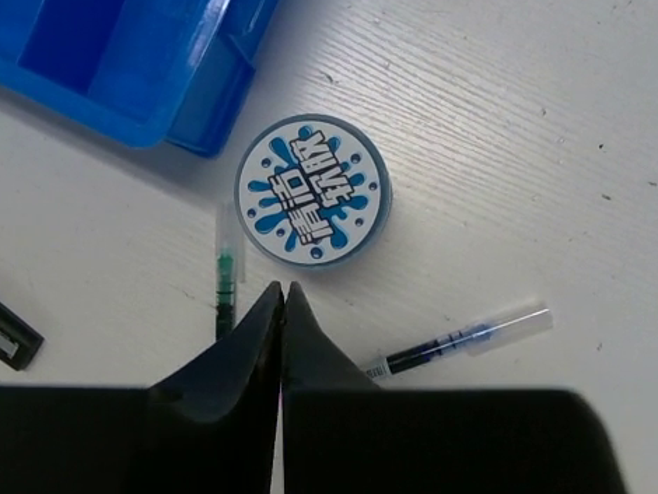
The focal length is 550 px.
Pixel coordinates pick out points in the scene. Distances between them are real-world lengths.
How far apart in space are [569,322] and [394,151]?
0.12 metres

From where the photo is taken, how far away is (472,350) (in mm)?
284

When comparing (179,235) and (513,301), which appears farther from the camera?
(179,235)

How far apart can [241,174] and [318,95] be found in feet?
0.29

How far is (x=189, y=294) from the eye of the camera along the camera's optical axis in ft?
0.99

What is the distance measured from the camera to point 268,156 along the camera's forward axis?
0.22 metres

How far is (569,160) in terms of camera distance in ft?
0.90

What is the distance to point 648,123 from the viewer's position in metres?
0.27

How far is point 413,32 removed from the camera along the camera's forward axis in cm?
28.1

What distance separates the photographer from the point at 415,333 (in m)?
0.29

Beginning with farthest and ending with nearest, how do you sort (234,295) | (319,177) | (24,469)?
(234,295) → (319,177) → (24,469)

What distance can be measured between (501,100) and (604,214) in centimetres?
7.6

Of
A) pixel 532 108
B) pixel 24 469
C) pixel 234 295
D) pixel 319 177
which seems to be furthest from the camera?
pixel 234 295

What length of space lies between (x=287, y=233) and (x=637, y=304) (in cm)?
17.9

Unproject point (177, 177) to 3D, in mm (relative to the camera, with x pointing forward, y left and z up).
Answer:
(301, 84, 39)

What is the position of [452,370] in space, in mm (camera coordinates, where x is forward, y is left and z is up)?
(287, -64, -63)

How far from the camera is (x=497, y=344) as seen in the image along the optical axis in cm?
28.3

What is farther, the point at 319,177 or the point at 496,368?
the point at 496,368

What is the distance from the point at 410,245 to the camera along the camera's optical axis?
0.939 ft

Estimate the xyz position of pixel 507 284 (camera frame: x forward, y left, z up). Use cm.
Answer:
(28.1, -9.0, -1.9)

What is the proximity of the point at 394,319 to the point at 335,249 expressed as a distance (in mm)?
84

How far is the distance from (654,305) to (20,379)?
0.35m

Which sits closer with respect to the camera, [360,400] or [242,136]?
[360,400]
